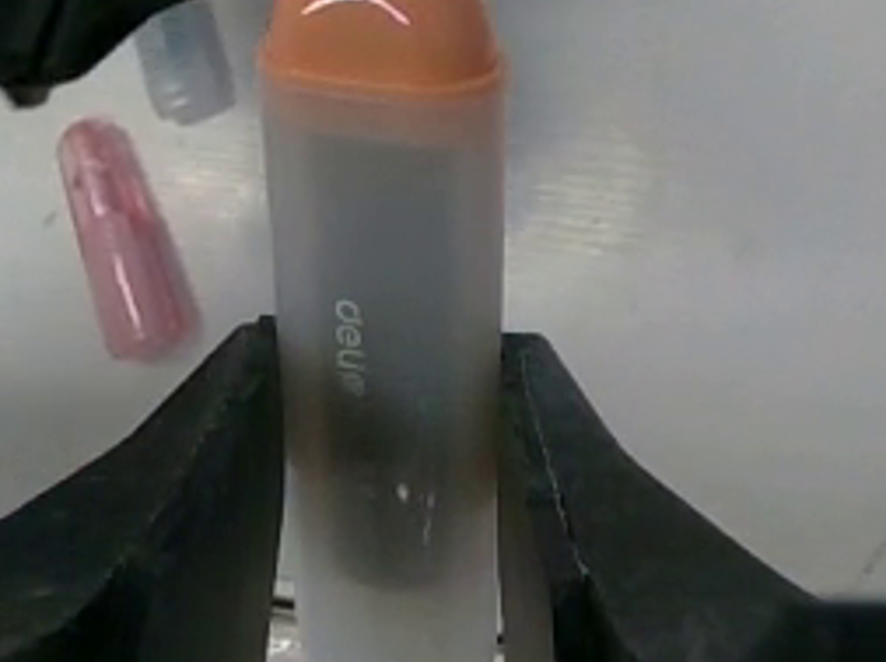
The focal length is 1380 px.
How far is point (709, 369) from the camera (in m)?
0.407
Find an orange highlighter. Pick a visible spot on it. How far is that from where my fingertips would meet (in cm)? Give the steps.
Where the fingertips would meet: at (389, 366), depth: about 14.9 cm
Orange highlighter: at (379, 61), depth: about 12.0 cm
Ahead = object depth - fingertip depth = 12.0 - 14.9 = -2.9 cm
Right of the fingertips: about 0.0 cm
Down from the fingertips: about -3.0 cm
Total distance = sqrt(ahead^2 + right^2 + down^2) = sqrt((-2.9)^2 + 0.0^2 + (-3.0)^2) = 4.2 cm
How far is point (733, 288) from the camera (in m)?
0.407
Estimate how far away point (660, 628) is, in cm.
7.2
